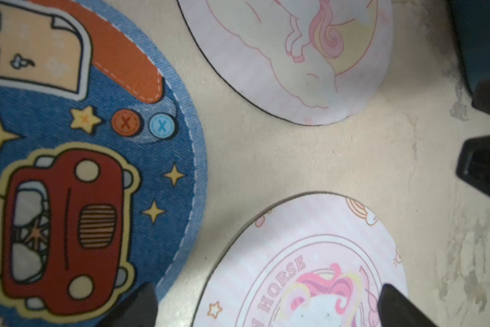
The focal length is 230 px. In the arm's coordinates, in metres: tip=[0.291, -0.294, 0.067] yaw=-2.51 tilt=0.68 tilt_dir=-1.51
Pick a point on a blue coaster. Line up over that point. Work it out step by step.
Blue coaster: pixel (81, 150)
Going straight down, the gripper lands at: (241, 261)
Gap right in the picture ~ -0.081 m
Gap up in the picture ~ 0.059 m
Picture right, in the arm's axes = (cos(yaw), sin(yaw)) = (cos(-2.51), sin(-2.51)) = (-0.807, -0.590)
Picture up, in the arm's axes = (-sin(yaw), cos(yaw)) = (0.590, -0.807)
Move = gap right * picture right + gap up * picture up = -0.081 * (-0.807, -0.590) + 0.059 * (0.590, -0.807) = (0.100, 0.000) m
Target = tip + move = (0.291, -0.294) + (0.100, 0.000) = (0.391, -0.294) m
Length of the move = sqrt(0.100**2 + 0.000**2) = 0.100 m
Lined up before the move (within 0.02 m)? 0.100 >= 0.02, so no
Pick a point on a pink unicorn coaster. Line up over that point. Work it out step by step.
Pink unicorn coaster: pixel (292, 28)
Going straight down, the gripper lands at: (241, 261)
Gap right in the picture ~ 0.033 m
Gap up in the picture ~ 0.145 m
Picture right, in the arm's axes = (cos(yaw), sin(yaw)) = (cos(-2.51), sin(-2.51)) = (-0.807, -0.590)
Picture up, in the arm's axes = (-sin(yaw), cos(yaw)) = (0.590, -0.807)
Move = gap right * picture right + gap up * picture up = 0.033 * (-0.807, -0.590) + 0.145 * (0.590, -0.807) = (0.059, -0.136) m
Target = tip + move = (0.291, -0.294) + (0.059, -0.136) = (0.350, -0.430) m
Length of the move = sqrt(0.059**2 + (-0.136)**2) = 0.148 m
Lined up before the move (within 0.02 m)? 0.148 >= 0.02, so no
